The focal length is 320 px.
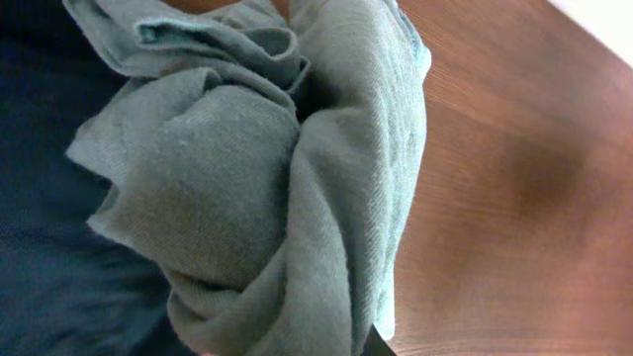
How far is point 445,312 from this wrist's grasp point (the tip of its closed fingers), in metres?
0.293

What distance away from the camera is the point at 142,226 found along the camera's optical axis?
3.30 inches

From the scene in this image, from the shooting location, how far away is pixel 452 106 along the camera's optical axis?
0.986 feet

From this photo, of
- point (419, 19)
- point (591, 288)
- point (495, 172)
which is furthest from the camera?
point (591, 288)

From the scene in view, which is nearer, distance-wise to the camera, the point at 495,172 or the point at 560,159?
the point at 495,172

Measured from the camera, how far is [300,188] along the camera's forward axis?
0.086 metres

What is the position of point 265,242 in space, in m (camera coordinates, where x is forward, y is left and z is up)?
(0.088, 0.014, -0.018)

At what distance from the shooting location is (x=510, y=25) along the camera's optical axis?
320 millimetres

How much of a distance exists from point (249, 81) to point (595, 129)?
49.4 cm

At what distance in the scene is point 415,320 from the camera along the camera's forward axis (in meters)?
0.316

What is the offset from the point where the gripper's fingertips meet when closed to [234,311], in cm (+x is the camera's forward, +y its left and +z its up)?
(-1.5, 2.0, 0.0)

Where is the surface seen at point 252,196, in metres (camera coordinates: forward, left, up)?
(0.088, 0.018, -0.005)

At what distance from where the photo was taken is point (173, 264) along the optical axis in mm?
87

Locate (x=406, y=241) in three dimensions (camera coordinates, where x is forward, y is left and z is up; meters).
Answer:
(0.298, -0.083, -0.059)

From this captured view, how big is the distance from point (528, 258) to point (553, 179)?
100 millimetres

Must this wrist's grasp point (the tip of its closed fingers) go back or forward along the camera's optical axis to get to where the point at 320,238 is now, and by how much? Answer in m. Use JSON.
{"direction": "back", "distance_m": 0.017}

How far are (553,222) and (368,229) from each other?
16.67 inches

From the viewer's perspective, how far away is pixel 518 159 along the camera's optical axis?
0.351 meters

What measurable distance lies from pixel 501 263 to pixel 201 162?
38.1cm

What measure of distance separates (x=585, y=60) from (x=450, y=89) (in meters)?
0.223

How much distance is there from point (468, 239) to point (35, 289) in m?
0.341

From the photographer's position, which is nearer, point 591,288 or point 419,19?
point 419,19

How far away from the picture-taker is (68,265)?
0.454 feet

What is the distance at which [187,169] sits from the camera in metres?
0.084

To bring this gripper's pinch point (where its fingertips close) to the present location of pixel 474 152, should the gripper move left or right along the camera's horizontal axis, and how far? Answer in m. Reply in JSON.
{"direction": "right", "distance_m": 0.158}

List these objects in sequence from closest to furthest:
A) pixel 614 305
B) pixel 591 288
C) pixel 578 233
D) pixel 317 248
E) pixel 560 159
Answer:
pixel 317 248, pixel 560 159, pixel 578 233, pixel 591 288, pixel 614 305

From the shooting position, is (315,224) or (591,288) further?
(591,288)
